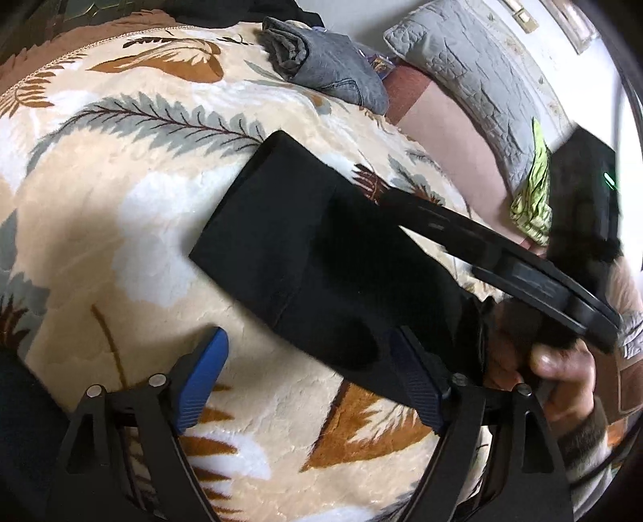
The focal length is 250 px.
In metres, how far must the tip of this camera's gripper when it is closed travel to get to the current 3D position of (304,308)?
0.011

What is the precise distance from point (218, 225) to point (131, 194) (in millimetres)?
64

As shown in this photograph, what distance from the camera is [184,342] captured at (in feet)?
0.344

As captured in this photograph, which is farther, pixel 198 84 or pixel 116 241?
pixel 198 84

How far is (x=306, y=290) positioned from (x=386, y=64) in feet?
1.990

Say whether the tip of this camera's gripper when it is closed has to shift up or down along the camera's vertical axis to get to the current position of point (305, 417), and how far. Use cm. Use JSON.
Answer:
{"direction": "down", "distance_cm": 5.2}

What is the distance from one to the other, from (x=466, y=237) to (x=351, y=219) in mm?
86

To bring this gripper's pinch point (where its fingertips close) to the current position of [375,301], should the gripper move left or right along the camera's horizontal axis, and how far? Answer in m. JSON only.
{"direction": "right", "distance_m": 0.046}

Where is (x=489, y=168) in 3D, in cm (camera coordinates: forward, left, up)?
(53.5, -52.0, 27.0)

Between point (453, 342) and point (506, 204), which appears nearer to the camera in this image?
point (453, 342)

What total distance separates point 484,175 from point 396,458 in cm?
72.5

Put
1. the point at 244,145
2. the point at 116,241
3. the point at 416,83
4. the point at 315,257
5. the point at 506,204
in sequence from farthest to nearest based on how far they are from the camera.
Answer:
the point at 506,204, the point at 416,83, the point at 244,145, the point at 315,257, the point at 116,241

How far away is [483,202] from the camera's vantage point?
598 millimetres

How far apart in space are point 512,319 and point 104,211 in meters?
0.259

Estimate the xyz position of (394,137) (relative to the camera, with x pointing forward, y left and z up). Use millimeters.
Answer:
(426, -169, 247)

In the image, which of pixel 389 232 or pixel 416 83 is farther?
pixel 416 83

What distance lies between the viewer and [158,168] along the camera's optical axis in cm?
12.8

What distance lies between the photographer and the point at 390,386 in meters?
0.149

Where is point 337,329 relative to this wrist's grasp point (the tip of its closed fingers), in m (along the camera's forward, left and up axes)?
(0.013, -0.018, -0.005)

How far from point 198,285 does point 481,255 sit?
0.433 ft

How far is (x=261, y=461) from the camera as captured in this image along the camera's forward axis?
3.80 inches

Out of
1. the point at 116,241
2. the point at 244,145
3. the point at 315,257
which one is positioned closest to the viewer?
the point at 116,241

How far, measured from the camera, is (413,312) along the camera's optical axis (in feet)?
0.586

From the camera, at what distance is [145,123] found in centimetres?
13.2

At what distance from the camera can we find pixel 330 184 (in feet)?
0.525

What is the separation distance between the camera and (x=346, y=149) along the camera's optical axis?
271 mm

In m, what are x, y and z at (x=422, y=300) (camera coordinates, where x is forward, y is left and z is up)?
(0.187, -0.094, -0.031)
